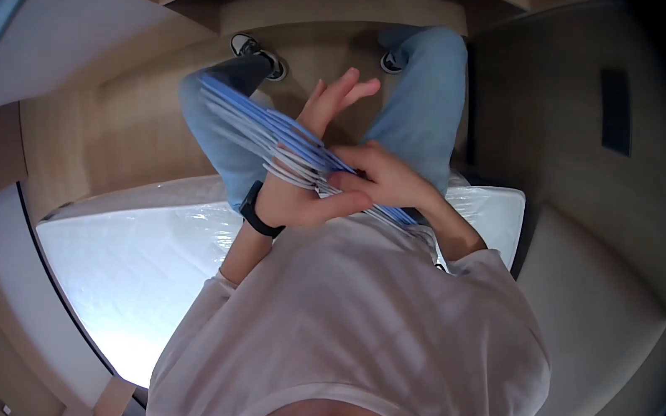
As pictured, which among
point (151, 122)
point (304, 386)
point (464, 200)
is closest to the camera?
point (304, 386)

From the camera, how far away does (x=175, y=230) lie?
1.962ft

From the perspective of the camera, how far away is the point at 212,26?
0.737 meters

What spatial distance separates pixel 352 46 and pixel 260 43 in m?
0.339

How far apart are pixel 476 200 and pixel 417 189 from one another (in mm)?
365

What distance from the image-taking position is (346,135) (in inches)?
41.08

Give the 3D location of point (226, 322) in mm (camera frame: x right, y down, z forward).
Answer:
(-118, 126, 246)

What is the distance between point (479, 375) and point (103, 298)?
122.4 cm

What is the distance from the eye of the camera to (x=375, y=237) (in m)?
0.415

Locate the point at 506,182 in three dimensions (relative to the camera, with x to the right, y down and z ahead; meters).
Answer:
(0.603, -0.107, 0.747)

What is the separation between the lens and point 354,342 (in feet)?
0.722

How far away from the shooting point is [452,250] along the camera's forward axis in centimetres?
37.6

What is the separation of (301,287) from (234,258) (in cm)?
10.4

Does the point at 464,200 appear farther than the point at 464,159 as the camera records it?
No

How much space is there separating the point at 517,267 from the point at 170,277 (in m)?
1.044

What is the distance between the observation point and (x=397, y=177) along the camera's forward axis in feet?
0.950

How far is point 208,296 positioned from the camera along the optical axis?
0.297m

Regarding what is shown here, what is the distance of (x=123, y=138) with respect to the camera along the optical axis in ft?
2.940

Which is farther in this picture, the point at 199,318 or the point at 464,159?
the point at 464,159

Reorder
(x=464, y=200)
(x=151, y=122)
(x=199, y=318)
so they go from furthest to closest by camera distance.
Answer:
(x=151, y=122) > (x=464, y=200) > (x=199, y=318)

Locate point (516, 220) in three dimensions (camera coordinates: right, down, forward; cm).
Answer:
(50.4, 1.8, 57.3)

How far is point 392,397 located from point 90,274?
44.06 inches
